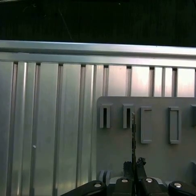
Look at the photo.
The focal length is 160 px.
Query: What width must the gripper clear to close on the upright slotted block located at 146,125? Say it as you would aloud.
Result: Two centimetres
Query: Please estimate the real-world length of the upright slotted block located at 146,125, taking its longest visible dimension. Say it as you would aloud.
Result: Six centimetres
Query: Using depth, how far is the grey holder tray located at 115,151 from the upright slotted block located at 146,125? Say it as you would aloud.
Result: Seven centimetres
